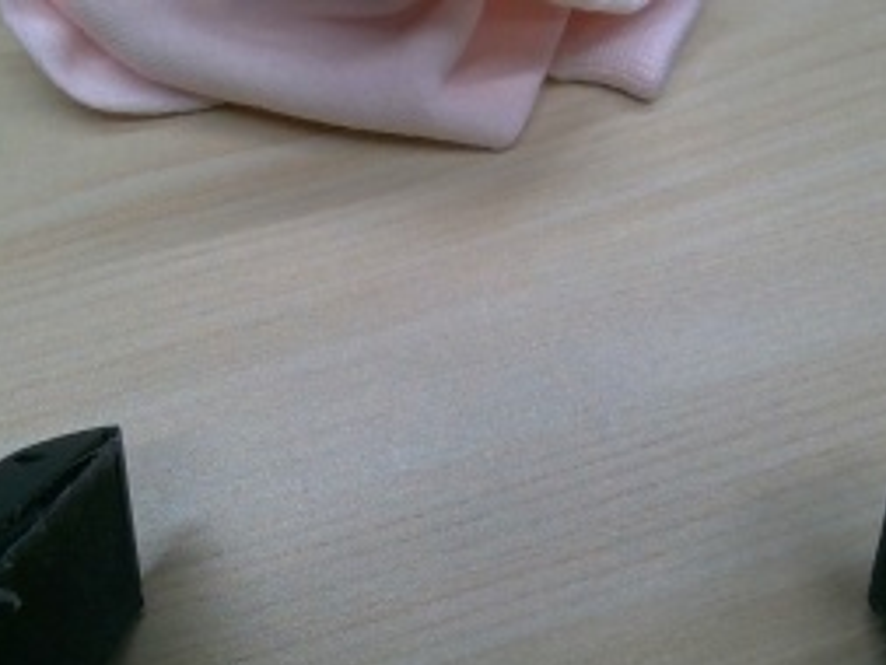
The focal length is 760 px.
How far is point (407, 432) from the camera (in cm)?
11.0
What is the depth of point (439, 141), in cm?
13.3
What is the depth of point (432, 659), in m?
0.095
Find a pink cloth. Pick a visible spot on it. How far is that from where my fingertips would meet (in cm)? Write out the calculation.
Where the fingertips would meet: at (499, 470), depth ≈ 11.4 cm
Pink cloth: at (376, 54), depth ≈ 12.4 cm
Forward = object depth - fingertip depth = 12.4 - 11.4 = 1.0 cm
Right of the fingertips ≈ -1.9 cm
Down from the fingertips ≈ -6.8 cm
Distance = sqrt(forward^2 + right^2 + down^2) = sqrt(1.0^2 + (-1.9)^2 + (-6.8)^2) = 7.1 cm
